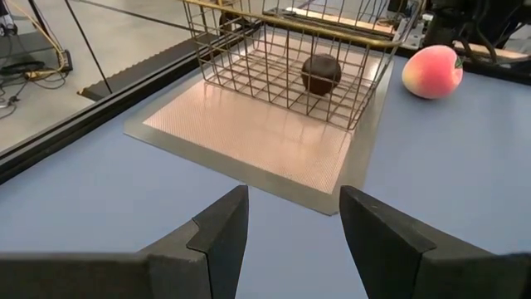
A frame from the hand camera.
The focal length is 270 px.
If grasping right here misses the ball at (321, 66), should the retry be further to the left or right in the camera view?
right
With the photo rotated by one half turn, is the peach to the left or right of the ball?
left
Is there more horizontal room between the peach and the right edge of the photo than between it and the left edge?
no
